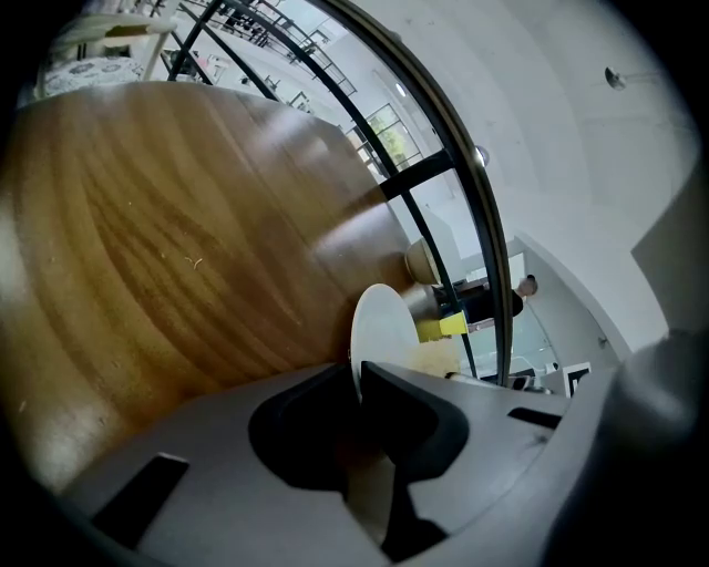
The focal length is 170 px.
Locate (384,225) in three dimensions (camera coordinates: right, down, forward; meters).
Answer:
(0.056, -0.109, 0.303)

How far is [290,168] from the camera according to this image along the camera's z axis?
130 millimetres

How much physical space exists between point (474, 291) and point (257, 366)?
2.607 m

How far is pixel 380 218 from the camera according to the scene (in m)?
0.296

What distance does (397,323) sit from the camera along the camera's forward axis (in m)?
0.166

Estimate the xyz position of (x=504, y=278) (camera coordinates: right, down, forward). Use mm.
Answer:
(551, -17, 496)

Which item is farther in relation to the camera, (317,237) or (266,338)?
(317,237)

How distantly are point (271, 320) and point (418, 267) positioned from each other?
0.968 ft

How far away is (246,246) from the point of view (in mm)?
77

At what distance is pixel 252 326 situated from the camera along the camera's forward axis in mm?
69

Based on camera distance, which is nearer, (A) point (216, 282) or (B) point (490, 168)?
(A) point (216, 282)

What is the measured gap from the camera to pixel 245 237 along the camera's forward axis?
7.8 centimetres

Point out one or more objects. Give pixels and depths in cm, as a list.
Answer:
- plate [386,327]: 15.2 cm

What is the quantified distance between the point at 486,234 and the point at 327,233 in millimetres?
543

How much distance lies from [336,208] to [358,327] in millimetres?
127

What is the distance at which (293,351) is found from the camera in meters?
0.081

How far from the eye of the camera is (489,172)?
262.7 cm

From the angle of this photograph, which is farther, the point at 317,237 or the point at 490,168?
the point at 490,168
